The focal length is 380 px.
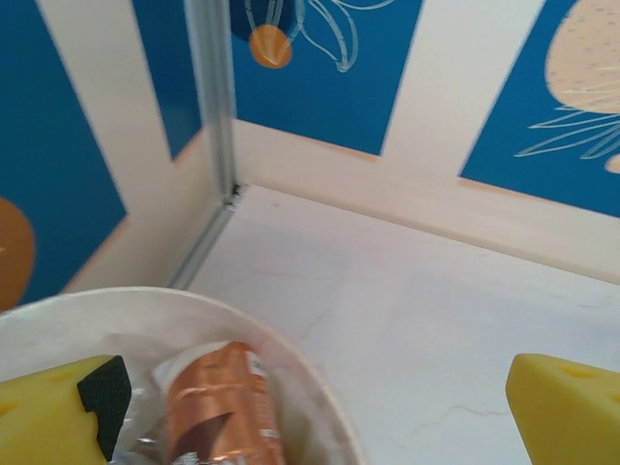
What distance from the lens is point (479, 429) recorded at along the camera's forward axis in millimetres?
471

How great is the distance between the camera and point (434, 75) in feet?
1.60

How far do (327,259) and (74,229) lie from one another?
360 mm

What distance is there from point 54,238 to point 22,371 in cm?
17.7

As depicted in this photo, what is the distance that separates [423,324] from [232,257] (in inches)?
12.25

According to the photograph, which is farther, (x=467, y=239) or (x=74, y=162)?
(x=467, y=239)

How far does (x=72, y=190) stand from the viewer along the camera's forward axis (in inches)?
14.81

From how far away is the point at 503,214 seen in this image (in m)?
0.61

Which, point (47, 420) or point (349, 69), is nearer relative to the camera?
point (47, 420)

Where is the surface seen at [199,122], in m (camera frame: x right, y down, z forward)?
(-0.174, -0.171, 0.594)

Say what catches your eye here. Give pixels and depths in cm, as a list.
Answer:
- shiny orange label [218,406]: 20.2 cm

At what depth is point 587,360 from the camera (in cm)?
54.2

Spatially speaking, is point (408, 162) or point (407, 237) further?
point (407, 237)

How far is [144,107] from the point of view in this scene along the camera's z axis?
0.45m

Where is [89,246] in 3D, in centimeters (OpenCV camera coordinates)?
(-24.8, 1.6, 42.4)

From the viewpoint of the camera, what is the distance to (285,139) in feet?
2.08

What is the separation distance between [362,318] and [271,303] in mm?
135

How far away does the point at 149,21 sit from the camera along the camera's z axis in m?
0.42
